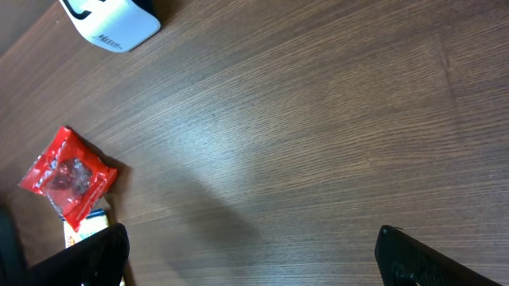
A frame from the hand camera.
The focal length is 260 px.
Give me the in-plane correction for aiming the gripper at the white scanner. -> 0.160 m left, 0.074 m up
how far left or right do the fingers have to go to be in line with the snack packet near (69, 177) -> 0.288 m left
Along the approach vector, what's the offset from the TCP to the snack packet near (69, 177)? -> 0.268 m
